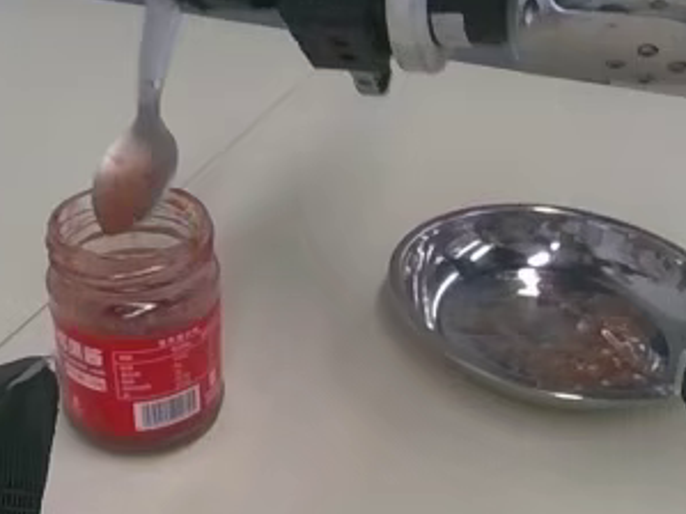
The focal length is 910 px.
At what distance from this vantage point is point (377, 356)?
355mm

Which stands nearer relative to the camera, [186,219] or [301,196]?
[186,219]

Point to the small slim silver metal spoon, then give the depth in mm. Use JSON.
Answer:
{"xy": [143, 115], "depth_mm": 298}

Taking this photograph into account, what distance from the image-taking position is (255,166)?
1.627 feet

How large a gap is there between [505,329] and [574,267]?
0.173ft

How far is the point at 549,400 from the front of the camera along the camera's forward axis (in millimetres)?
320

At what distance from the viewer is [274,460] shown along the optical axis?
305mm

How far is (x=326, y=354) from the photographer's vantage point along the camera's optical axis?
1.163 ft

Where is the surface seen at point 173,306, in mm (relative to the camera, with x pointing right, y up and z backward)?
(-52, -16, -277)

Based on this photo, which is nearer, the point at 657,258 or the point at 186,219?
the point at 186,219

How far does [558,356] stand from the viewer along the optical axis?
35.8cm

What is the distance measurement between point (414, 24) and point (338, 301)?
0.501 feet

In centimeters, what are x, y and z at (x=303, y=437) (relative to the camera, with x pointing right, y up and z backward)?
(-1.4, -6.4, -31.5)

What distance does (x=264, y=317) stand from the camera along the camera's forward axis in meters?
0.373

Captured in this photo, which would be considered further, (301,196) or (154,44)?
(301,196)

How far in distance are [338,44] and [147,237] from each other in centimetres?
8.3

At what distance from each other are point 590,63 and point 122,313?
154mm

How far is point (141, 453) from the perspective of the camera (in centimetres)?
30.3
